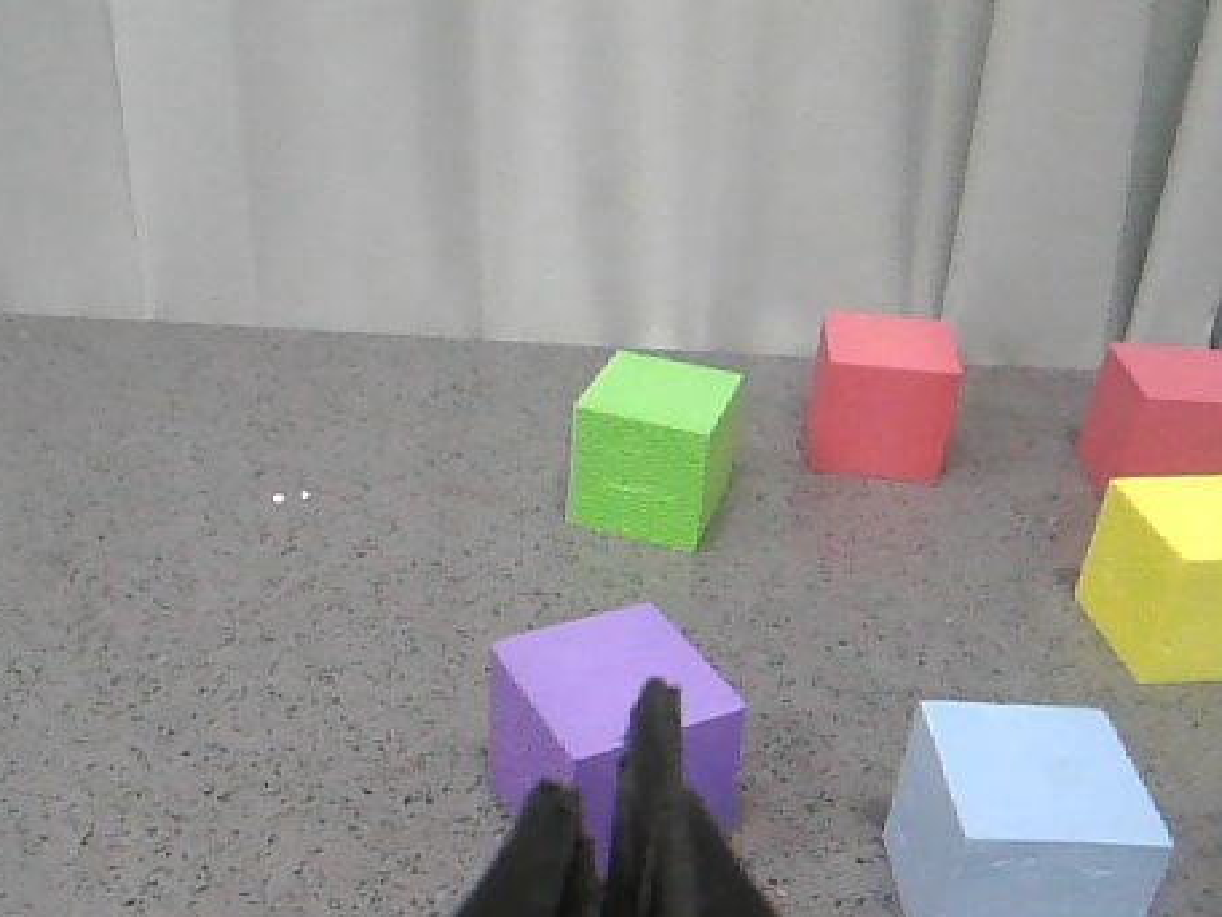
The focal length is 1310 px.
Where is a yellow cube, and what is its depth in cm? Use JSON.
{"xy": [1204, 575], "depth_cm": 49.1}
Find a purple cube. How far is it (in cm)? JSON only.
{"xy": [566, 682], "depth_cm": 40.4}
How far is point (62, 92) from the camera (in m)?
0.670
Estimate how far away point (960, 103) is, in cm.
68.6
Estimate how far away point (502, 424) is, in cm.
66.4
